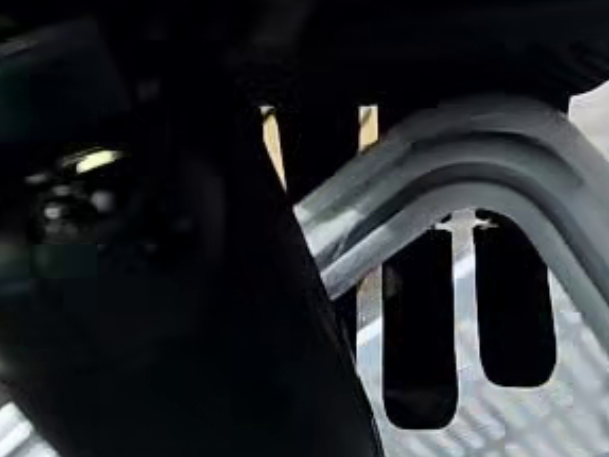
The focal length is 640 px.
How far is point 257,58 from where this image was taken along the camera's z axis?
0.220ft

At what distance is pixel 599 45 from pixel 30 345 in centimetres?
6.4

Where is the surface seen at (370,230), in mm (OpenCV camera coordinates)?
(9, 0, 87)

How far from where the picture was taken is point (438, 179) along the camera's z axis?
3.26 inches

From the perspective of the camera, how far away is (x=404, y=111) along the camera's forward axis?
0.275 ft

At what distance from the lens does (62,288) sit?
2.19 inches

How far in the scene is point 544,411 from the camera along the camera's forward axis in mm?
360

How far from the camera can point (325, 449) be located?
7.5 centimetres

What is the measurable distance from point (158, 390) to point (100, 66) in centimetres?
3.0

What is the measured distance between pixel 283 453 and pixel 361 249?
0.030 meters

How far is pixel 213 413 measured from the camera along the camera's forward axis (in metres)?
0.067

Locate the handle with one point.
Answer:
(582, 226)

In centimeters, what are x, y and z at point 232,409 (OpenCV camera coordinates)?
(-0.8, 1.9, 6.7)

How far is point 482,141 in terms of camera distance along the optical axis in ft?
0.265
